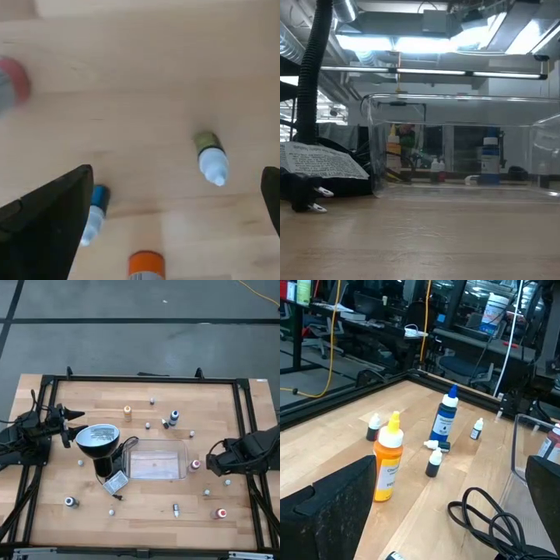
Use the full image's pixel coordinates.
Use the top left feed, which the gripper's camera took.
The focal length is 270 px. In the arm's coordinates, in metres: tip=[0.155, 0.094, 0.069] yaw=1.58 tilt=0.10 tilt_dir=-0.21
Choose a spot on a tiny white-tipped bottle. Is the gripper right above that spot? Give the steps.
Tiny white-tipped bottle: at (211, 156)
Going straight down, the gripper lands at: (174, 102)
Gap right in the image: about 0.022 m
Gap up in the image: about -0.020 m
Image right, in the arm's axes = (cos(yaw), sin(yaw)) = (cos(1.58), sin(1.58)) = (-0.009, 1.000)
Image up, in the arm's axes = (-sin(yaw), cos(yaw)) = (-1.000, -0.009)
Move = gap right * image right + gap up * image up = 0.022 * (-0.009, 1.000) + (-0.020) * (-1.000, -0.009) = (0.020, 0.022) m
Goal = tip + move = (0.155, 0.094) + (0.020, 0.022) = (0.175, 0.116) m
Length of the move = sqrt(0.020^2 + 0.022^2) = 0.030 m
Lined up (within 0.02 m)? 0.030 >= 0.02, so no
